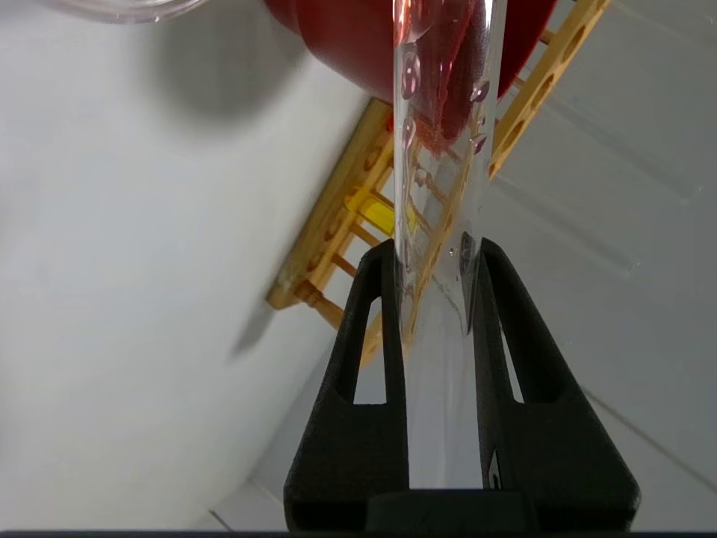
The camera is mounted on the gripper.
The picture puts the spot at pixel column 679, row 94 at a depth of 41 cm.
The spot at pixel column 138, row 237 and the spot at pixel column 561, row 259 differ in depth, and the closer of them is the spot at pixel column 138, row 237.
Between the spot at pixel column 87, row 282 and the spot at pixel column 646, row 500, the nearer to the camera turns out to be the spot at pixel column 87, row 282.
